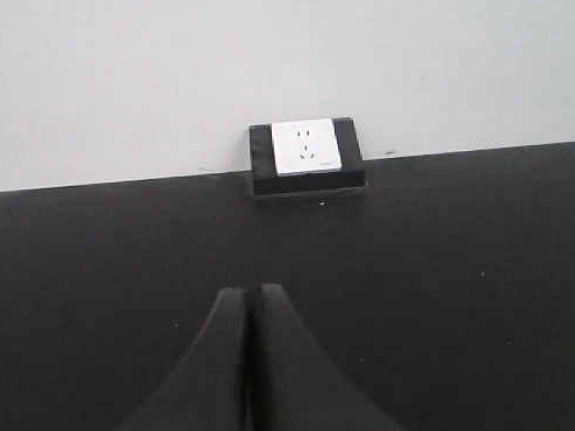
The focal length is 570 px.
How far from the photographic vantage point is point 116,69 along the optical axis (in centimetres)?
74.9

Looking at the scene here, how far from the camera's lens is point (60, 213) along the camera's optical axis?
736 mm

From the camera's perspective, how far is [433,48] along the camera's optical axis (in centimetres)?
77.8

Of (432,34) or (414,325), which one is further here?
(432,34)

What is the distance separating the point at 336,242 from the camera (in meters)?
0.635

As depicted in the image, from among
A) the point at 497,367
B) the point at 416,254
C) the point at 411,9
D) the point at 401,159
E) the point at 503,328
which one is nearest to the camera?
the point at 497,367

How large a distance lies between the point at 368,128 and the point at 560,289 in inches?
14.42

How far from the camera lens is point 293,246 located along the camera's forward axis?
2.074ft

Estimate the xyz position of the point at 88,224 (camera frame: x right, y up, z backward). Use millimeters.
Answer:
(-248, -12, -701)

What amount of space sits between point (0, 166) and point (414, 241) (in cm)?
58.1

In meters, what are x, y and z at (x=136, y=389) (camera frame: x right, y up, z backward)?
(-0.118, -0.136, -0.449)

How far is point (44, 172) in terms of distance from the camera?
807 mm

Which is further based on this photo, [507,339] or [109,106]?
[109,106]

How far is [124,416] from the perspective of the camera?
1.392 ft

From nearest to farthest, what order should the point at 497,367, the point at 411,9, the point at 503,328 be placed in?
1. the point at 497,367
2. the point at 503,328
3. the point at 411,9

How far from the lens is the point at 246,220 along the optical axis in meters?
0.694

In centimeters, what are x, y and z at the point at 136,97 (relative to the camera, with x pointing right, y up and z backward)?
(-20.9, 16.4, -77.0)

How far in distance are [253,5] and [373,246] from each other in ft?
1.157

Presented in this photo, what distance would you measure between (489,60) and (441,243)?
0.317 metres

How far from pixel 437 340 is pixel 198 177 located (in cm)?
45.1

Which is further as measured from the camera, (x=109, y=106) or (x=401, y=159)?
(x=401, y=159)

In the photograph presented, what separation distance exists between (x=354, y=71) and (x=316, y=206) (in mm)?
206

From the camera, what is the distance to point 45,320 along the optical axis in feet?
1.745
